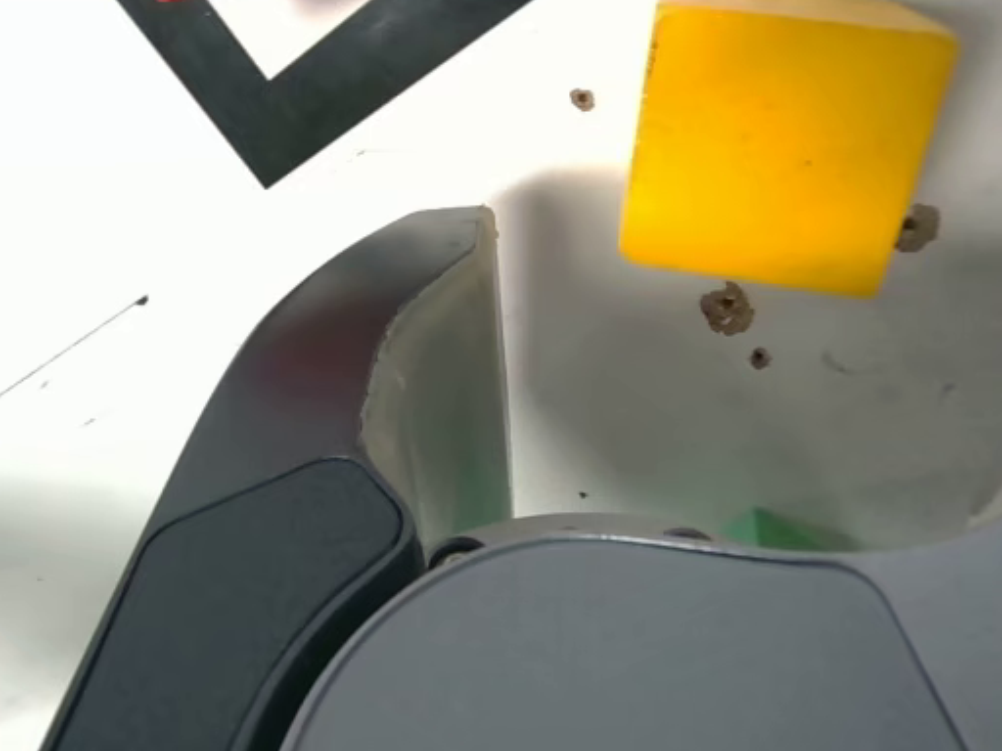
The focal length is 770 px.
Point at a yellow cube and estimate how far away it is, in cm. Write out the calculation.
Position in the image: (789, 112)
Edge pixels: (640, 111), (922, 157)
Apparent size = sqrt((922 - 640)**2 + (157 - 111)**2) = 286 px
Physical size ~ 4.0 cm
Distance from the camera = focal length * physical size / apparent size = 770 * 4.0 / 286 = 10.8 cm
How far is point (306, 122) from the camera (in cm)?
16.8
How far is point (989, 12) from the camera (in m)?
0.132
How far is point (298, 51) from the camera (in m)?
0.161
